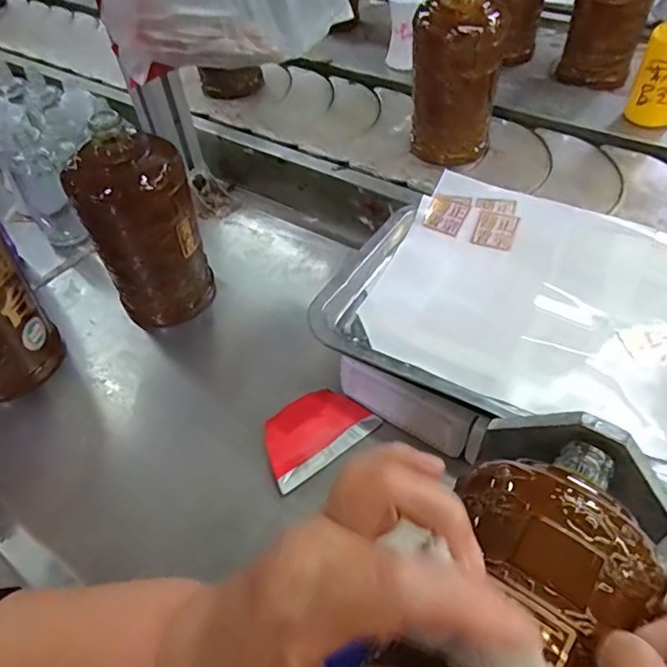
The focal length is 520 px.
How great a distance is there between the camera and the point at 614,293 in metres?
0.41

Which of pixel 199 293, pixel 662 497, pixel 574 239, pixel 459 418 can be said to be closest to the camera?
pixel 662 497

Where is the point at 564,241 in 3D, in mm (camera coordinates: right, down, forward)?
(194, -77, 440)

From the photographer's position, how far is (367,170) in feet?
1.90

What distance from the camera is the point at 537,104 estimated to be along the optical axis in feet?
2.02

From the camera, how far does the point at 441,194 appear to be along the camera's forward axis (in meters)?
0.48

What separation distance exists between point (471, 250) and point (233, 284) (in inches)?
8.95

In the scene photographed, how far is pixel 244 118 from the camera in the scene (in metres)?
0.67

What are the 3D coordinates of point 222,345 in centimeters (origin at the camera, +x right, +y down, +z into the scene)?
(-10.6, 1.2, 50.3)

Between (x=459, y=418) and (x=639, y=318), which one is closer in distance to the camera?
(x=459, y=418)

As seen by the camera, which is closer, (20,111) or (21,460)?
(21,460)

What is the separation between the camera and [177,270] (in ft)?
1.48

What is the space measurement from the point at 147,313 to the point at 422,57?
14.67 inches

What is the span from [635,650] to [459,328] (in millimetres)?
251

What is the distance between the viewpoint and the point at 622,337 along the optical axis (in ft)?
1.27

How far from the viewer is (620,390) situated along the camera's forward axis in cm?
35.9

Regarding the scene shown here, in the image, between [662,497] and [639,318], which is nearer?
[662,497]

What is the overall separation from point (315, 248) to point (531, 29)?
0.48m

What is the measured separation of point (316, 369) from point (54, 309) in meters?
0.26

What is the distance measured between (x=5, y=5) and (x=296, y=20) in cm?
81.2

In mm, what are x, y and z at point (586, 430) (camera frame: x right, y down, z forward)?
(122, 47, 253)

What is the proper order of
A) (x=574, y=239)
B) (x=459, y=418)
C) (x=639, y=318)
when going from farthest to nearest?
1. (x=574, y=239)
2. (x=639, y=318)
3. (x=459, y=418)

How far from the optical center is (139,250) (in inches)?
16.73
